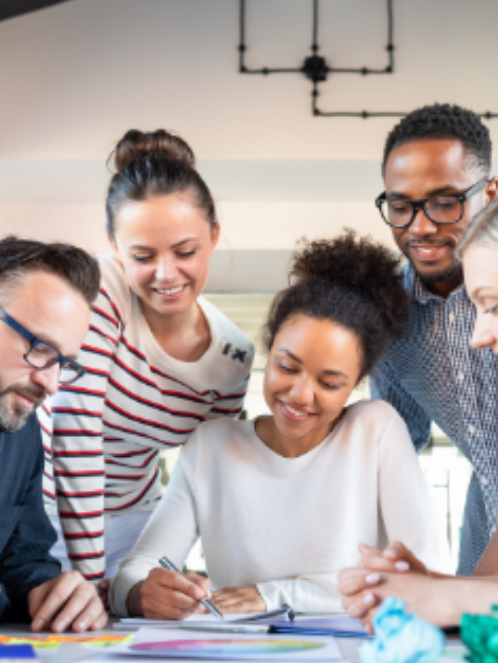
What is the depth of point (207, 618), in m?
1.39
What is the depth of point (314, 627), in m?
1.19
